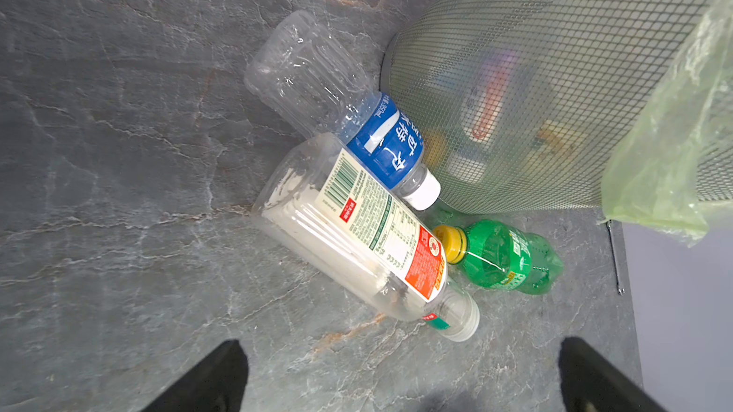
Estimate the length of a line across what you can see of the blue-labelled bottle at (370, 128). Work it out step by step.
Physical span ≈ 16.1 cm
Edges: (267, 41), (440, 188)
Span in pixels = √((440 - 267)² + (188 - 41)²) = 227 px
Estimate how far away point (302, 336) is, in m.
0.221
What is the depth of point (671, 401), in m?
0.571
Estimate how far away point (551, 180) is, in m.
0.217
